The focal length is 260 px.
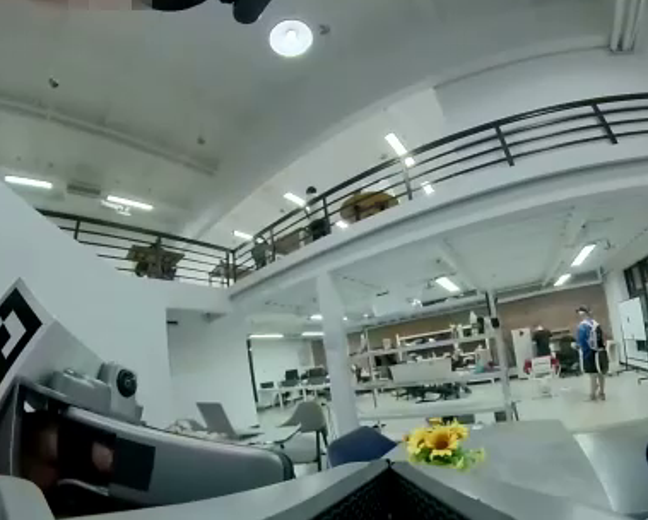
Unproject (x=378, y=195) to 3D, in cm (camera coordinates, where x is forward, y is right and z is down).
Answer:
(356.0, 71.2, -89.0)

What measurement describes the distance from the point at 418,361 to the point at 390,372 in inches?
14.25

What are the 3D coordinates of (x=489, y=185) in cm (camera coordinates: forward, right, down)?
(234.1, 161.3, -85.2)

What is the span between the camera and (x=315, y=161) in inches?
187.71

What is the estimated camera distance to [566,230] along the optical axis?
2767 mm

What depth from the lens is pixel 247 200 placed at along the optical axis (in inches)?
218.65

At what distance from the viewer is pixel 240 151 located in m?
4.62

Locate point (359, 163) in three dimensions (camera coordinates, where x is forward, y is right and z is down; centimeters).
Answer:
(472.4, 58.6, -174.6)

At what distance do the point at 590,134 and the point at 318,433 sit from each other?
162.24 inches

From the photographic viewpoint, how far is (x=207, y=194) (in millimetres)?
5327

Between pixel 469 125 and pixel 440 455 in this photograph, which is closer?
pixel 440 455

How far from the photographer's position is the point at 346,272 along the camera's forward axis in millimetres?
3824

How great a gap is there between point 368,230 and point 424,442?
2.81m

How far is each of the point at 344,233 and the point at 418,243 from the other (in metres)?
0.94

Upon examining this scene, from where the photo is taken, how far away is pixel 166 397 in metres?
2.30

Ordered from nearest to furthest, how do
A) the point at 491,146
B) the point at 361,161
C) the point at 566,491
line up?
the point at 566,491
the point at 491,146
the point at 361,161

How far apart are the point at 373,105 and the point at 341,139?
0.81m

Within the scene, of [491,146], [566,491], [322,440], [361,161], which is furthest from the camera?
[361,161]

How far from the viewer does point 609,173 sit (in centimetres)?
165.1

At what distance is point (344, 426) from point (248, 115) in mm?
4742

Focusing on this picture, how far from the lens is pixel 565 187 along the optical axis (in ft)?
6.30

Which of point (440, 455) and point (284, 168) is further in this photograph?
point (284, 168)

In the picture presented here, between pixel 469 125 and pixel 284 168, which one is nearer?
pixel 469 125
